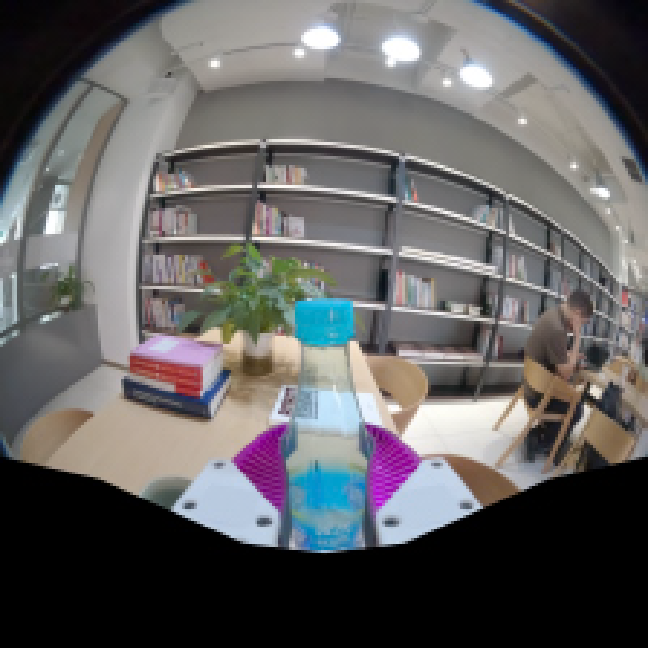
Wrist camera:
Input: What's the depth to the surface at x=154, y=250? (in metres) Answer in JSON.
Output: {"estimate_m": 1.96}
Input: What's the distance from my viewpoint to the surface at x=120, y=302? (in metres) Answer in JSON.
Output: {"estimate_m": 1.72}
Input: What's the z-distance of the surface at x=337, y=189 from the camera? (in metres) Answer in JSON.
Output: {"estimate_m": 1.67}
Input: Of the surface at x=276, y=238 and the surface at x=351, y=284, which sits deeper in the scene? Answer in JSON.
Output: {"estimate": "surface at x=351, y=284"}
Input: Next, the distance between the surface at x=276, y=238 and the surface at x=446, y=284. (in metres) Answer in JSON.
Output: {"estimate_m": 1.54}
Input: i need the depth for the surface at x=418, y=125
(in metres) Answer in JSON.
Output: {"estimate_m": 1.76}
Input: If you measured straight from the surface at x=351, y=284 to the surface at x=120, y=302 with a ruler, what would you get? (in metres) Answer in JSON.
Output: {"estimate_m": 2.13}
